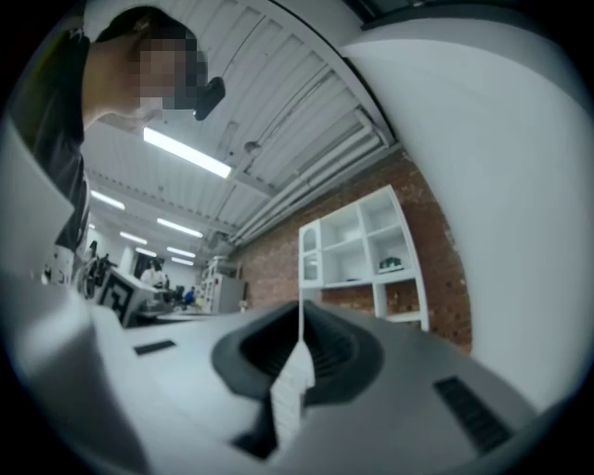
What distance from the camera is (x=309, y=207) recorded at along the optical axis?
2133 millimetres

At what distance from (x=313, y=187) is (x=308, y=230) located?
0.753 m

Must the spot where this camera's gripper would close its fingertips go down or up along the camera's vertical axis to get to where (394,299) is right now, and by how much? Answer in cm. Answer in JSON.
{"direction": "down", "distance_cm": 46.5}

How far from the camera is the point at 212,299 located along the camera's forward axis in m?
2.685

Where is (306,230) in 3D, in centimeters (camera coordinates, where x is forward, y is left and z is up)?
(148.3, -7.2, 2.8)

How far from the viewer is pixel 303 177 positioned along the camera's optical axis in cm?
166.3

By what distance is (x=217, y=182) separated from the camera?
224.8 centimetres

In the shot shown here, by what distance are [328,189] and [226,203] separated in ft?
7.138

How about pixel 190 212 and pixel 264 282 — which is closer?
pixel 264 282

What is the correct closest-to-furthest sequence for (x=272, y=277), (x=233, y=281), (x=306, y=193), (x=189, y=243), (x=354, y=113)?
(x=354, y=113)
(x=306, y=193)
(x=272, y=277)
(x=233, y=281)
(x=189, y=243)

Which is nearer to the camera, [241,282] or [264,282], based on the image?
[264,282]

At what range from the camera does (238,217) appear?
3.289 m

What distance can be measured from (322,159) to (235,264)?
131.95 inches

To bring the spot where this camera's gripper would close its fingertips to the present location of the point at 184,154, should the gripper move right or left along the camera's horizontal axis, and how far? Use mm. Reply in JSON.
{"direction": "left", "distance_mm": 1368}

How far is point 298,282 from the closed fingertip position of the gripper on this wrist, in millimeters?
1791

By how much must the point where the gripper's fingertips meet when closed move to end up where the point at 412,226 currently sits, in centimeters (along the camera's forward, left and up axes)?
(86.9, -93.8, 10.5)

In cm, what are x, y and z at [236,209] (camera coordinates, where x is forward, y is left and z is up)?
(299.0, 144.8, 54.5)

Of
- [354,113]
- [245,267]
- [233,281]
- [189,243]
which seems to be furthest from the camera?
[189,243]

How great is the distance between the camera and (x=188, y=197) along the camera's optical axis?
255.2 centimetres

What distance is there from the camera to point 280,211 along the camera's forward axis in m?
2.400

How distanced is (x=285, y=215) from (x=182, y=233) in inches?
165.73

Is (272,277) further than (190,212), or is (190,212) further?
(190,212)

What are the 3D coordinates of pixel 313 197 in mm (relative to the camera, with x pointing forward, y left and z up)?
(2088, -202, 551)

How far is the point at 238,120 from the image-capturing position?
133.1 centimetres

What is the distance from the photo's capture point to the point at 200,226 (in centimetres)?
371.1

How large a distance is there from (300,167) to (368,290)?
1857 millimetres

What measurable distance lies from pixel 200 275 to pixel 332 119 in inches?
340.24
